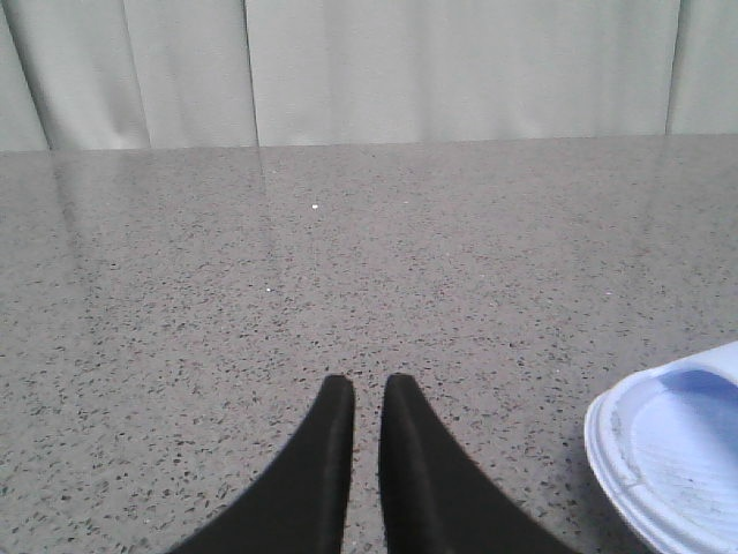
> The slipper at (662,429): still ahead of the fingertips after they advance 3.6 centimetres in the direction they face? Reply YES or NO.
YES
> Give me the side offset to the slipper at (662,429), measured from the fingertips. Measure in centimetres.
9.9 to the right
